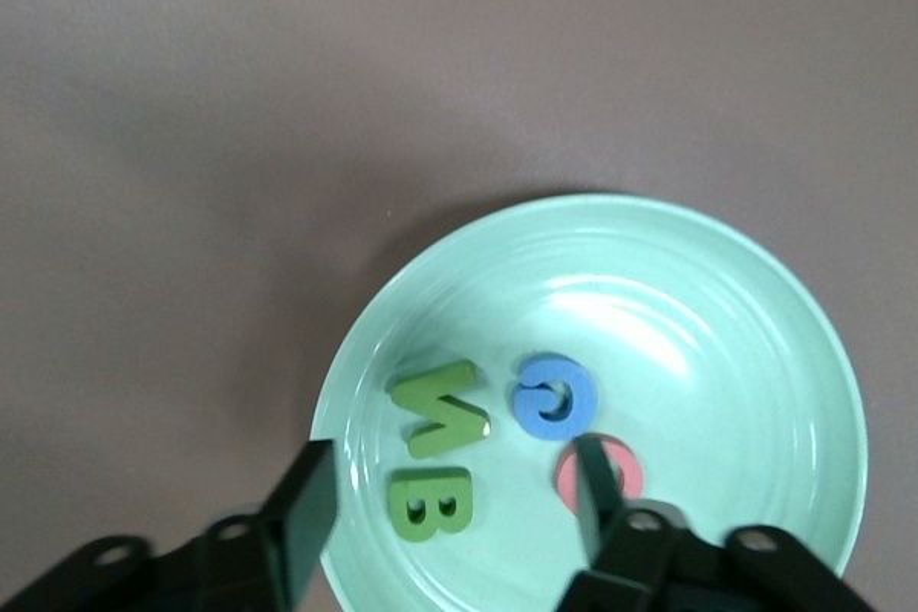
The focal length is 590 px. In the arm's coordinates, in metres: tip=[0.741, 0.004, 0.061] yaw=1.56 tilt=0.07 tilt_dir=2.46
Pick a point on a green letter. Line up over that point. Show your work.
Green letter: at (461, 424)
Where the gripper would land: (456, 402)
Offset right in the image ≈ 0.002 m
Offset up in the image ≈ -0.009 m
Image right, in the arm's axes = (cos(yaw), sin(yaw)) = (cos(1.56), sin(1.56)) = (0.011, 1.000)
Image up, in the arm's axes = (-sin(yaw), cos(yaw)) = (-1.000, 0.011)
Move = offset right * image right + offset up * image up = 0.002 * (0.011, 1.000) + (-0.009) * (-1.000, 0.011) = (0.009, 0.002) m
New position = tip + move = (0.741, 0.004) + (0.009, 0.002) = (0.750, 0.006) m
Distance to move = sqrt(0.009^2 + 0.002^2) = 0.009 m
Lined up to begin with (within 0.02 m)? 0.009 < 0.02, so yes
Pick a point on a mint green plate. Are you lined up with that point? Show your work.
Mint green plate: at (715, 360)
Where the gripper would land: (456, 402)
Offset right in the image ≈ 0.096 m
Offset up in the image ≈ 0.013 m
Image right, in the arm's axes = (cos(yaw), sin(yaw)) = (cos(1.56), sin(1.56)) = (0.011, 1.000)
Image up, in the arm's axes = (-sin(yaw), cos(yaw)) = (-1.000, 0.011)
Move = offset right * image right + offset up * image up = 0.096 * (0.011, 1.000) + 0.013 * (-1.000, 0.011) = (-0.012, 0.096) m
New position = tip + move = (0.741, 0.004) + (-0.012, 0.096) = (0.729, 0.100) m
Distance to move = sqrt((-0.012)^2 + 0.096^2) = 0.097 m
Lined up (within 0.02 m)? 0.097 >= 0.02, so no
